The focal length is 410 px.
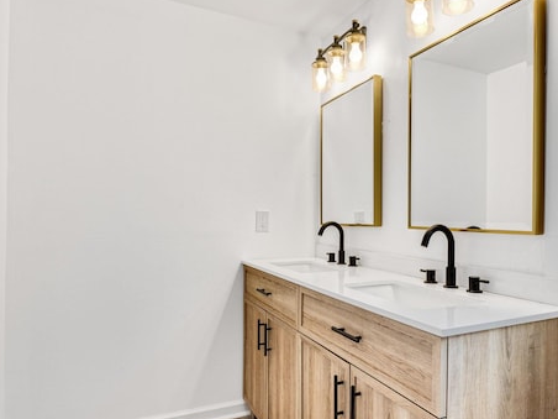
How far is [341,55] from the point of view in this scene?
2.15 meters

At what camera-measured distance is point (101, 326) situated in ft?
6.89

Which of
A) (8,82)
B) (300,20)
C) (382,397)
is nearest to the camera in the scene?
(382,397)

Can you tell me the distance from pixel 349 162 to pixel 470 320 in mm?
1344

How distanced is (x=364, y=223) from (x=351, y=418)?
1023 millimetres

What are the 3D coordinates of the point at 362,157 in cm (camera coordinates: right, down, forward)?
(44, -27, 209)

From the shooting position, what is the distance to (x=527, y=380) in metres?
1.01

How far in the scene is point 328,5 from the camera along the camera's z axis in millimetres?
2183

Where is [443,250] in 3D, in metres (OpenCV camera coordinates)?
(0.66, 0.16, 1.56)

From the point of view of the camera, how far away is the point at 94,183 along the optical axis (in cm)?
210

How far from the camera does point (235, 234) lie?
7.68 ft

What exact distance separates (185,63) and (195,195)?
72 centimetres

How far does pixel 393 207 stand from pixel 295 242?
766 millimetres

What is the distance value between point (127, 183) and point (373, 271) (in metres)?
1.32

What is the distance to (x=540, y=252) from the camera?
3.90 ft

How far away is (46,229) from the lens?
2022 millimetres

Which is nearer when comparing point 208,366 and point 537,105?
point 537,105

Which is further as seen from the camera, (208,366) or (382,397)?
(208,366)

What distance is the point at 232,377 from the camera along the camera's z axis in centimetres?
232

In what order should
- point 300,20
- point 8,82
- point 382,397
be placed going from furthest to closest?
point 300,20
point 8,82
point 382,397

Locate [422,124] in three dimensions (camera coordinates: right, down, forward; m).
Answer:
(0.61, -0.36, 1.68)

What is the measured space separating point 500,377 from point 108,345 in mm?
1830

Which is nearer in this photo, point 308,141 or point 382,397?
point 382,397
